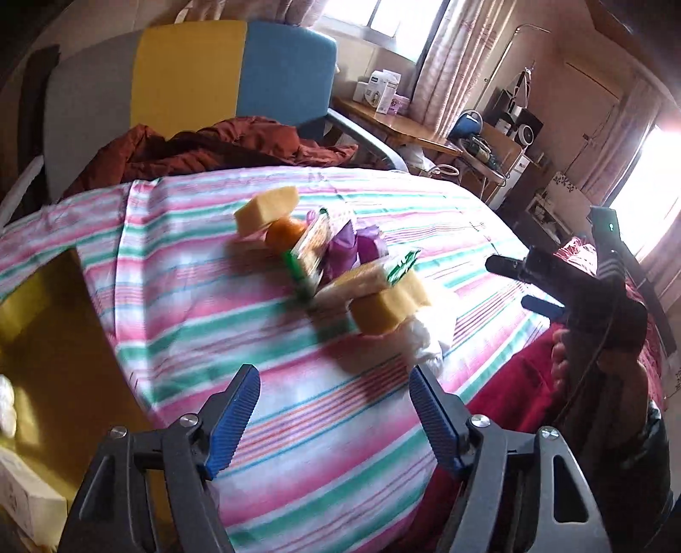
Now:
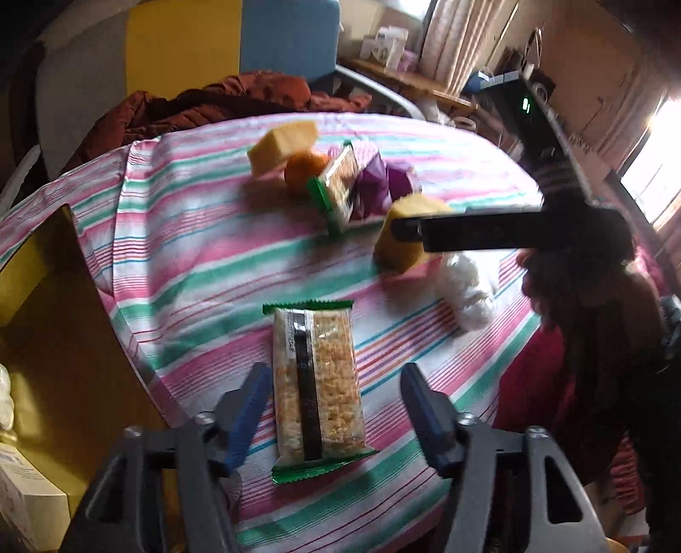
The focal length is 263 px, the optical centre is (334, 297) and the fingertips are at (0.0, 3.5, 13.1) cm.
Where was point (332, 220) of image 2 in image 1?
[302, 286]
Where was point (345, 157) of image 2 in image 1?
[319, 225]
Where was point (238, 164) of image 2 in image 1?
[226, 222]
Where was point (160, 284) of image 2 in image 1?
[156, 331]
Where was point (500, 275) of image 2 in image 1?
[456, 332]
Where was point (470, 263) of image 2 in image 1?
[424, 328]
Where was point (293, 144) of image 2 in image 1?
[274, 211]
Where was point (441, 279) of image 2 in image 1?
[396, 341]
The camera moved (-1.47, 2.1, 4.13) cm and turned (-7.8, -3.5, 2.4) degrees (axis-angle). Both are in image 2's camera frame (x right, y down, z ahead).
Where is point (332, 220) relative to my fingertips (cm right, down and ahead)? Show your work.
Same point in image 1: (302, 286)
Lens distortion: too large to triangulate
Depth ≈ 21.9 cm
Right of the camera ≈ -0.2 cm
Down from the camera ≈ -6.6 cm
Offset = (right, down, depth) - fingertips = (-0.2, -6.6, 21.9) - (0.0, 3.5, 13.1) = (-0.2, -10.1, 8.8) cm
Would closing now pinch that exact spot? no
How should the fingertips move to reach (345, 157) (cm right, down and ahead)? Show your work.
Same point in image 1: (319, 225)
Lens distortion: too large to triangulate
Depth ≈ 23.5 cm
Right of the camera ≈ 1.1 cm
Down from the camera ≈ -14.0 cm
Offset = (right, down, depth) - fingertips = (1.1, -14.0, 23.5) - (0.0, 3.5, 13.1) = (1.1, -17.5, 10.4) cm
Would closing now pinch that exact spot? no
